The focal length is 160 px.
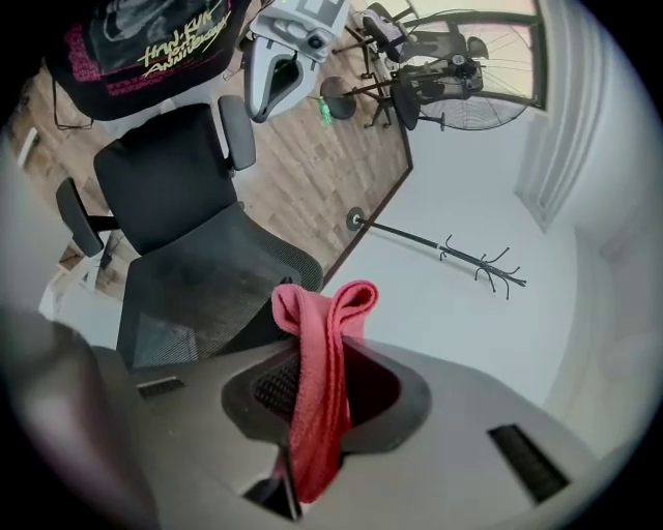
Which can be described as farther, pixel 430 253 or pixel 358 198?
pixel 358 198

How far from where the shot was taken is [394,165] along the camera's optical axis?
6.345 ft

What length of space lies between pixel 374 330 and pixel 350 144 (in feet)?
6.001

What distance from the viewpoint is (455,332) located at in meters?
0.998

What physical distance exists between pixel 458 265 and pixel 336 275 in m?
1.288

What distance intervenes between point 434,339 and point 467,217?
132.8 centimetres

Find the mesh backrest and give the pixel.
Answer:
(211, 280)

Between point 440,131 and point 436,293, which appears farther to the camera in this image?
point 440,131

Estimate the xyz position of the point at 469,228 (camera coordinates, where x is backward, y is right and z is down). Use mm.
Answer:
(-1318, 1442, -353)

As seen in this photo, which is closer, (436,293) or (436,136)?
(436,293)

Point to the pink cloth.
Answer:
(318,393)

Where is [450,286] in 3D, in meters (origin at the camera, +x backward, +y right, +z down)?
(-1.201, 1.050, 0.218)

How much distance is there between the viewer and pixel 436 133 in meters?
1.487

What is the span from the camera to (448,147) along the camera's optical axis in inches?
59.82

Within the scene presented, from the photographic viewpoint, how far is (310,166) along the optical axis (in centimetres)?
122.4

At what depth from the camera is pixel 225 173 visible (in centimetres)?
51.4

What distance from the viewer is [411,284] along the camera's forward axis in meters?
1.391

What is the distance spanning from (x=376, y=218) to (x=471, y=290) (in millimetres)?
1360

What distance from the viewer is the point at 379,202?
2.035 meters
